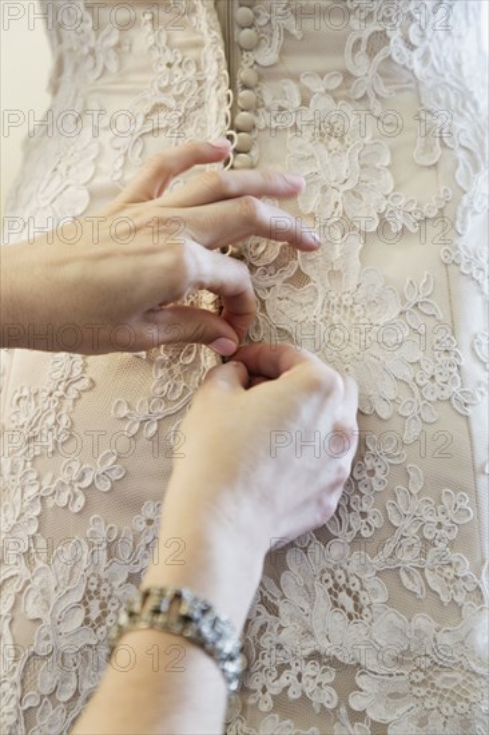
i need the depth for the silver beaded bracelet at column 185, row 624 21.2 in.
